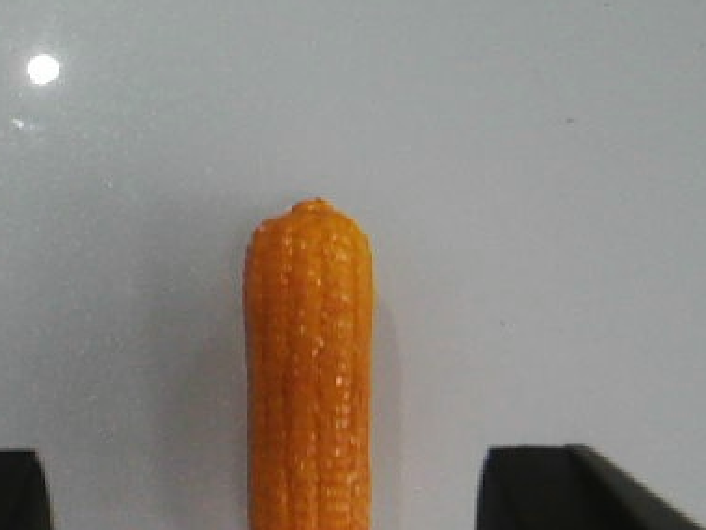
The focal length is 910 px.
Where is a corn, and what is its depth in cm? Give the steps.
Position in the image: (307, 274)
Opposite edges: (249, 421), (368, 421)
Span in pixels = 368 - 249 = 119 px
Actual span ~ 3.7 cm
Depth = focal length * actual span / span in pixels = 910 * 3.7 / 119 = 28.3 cm
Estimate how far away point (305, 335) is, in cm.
28.7
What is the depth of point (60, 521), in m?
0.317
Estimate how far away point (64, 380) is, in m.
0.330
